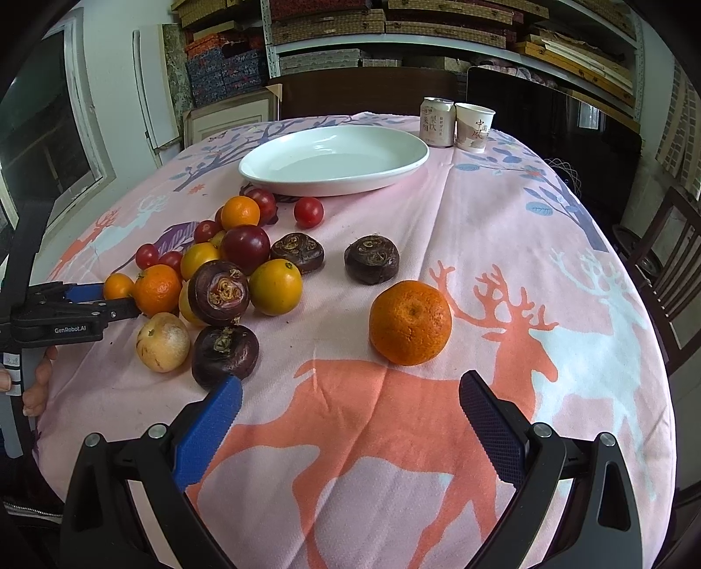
Operator: Camera distance of the surface at (394, 412) (meters)?
Robot: Around 0.132 m.
Operator: Any idea how far the surface at (391, 87) is from the surface at (309, 262) (meters)?
Robot: Around 1.164 m.
Operator: Is the camera more than 0.08 m away from the surface at (309, 262)? Reply YES or NO.
Robot: YES.
